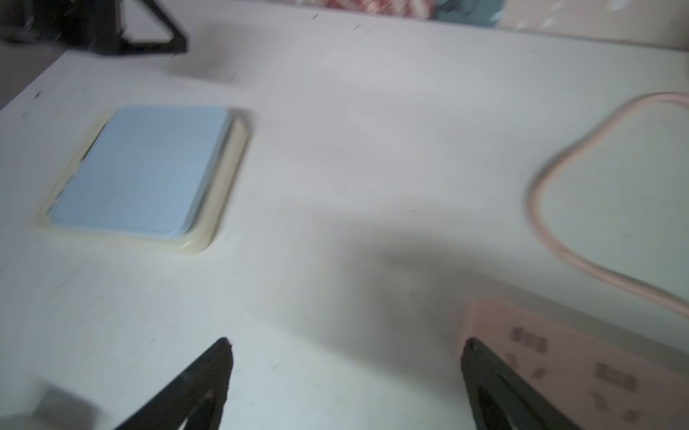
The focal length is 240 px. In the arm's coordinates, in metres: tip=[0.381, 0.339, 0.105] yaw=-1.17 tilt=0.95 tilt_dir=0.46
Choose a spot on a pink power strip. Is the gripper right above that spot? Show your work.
Pink power strip: pixel (581, 358)
Where the gripper would land: (357, 349)
Error right in the picture ≈ 0.127 m
Error up in the picture ≈ -0.003 m
Picture right, in the arm's axes = (cos(yaw), sin(yaw)) = (cos(-1.17), sin(-1.17)) = (0.390, -0.921)
Picture up, in the arm's axes = (-sin(yaw), cos(yaw)) = (0.921, 0.390)
Move = error right · picture right + error up · picture up = 0.127 · (0.390, -0.921) + (-0.003) · (0.921, 0.390) = (0.047, -0.118) m
Goal = tip + move = (0.381, 0.339) + (0.047, -0.118) = (0.428, 0.221) m
Distance to move = √(0.047² + (-0.118)²) = 0.127 m
Lined up (within 0.02 m)? 0.127 ≥ 0.02, so no
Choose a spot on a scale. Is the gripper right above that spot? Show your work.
Scale: pixel (145, 170)
Where the gripper would land: (357, 349)
Error right in the picture ≈ -0.186 m
Error up in the picture ≈ 0.129 m
Picture right, in the arm's axes = (cos(yaw), sin(yaw)) = (cos(-1.17), sin(-1.17)) = (0.390, -0.921)
Picture up, in the arm's axes = (-sin(yaw), cos(yaw)) = (0.921, 0.390)
Move = error right · picture right + error up · picture up = -0.186 · (0.390, -0.921) + 0.129 · (0.921, 0.390) = (0.046, 0.222) m
Goal = tip + move = (0.381, 0.339) + (0.046, 0.222) = (0.427, 0.561) m
Distance to move = √(0.046² + 0.222²) = 0.227 m
Lined up (within 0.02 m)? 0.227 ≥ 0.02, so no
